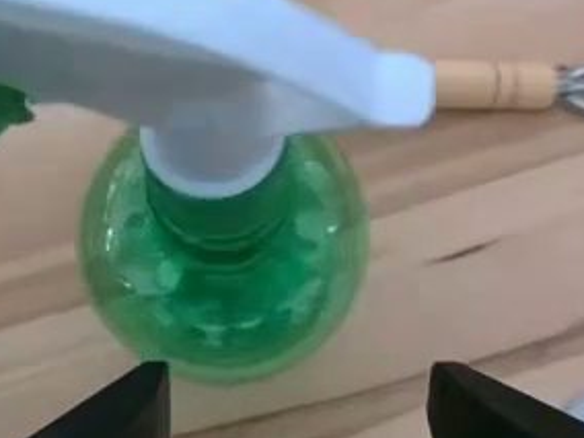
What's the z-distance of the bright green round spray bottle near (223, 245) from the camera, in mm? Roughly is fine. Digits only.
151
Let me know how far beyond the spot at pixel (149, 173) the spot at pixel (288, 301) sits along the viewing direction. Measure in mm. Roughly is fine. Digits only.
46
For this image, is the camera closer to the spot at pixel (309, 284) or not, when compared with the spot at pixel (25, 264)?
Yep
If you stretched a string from the spot at pixel (66, 93) straight to the bright green round spray bottle near (223, 245), how long would it be, in mm? Roughly is fine. Digits only.
58
At what distance from the camera does the spot at pixel (570, 299) appear, in mm? Roughly is fine. Digits only.
247
Find the difference in distance from the camera, the spot at pixel (181, 190) versus the spot at pixel (66, 93). Measure in mm. Roughly is fine. Digits only.
23
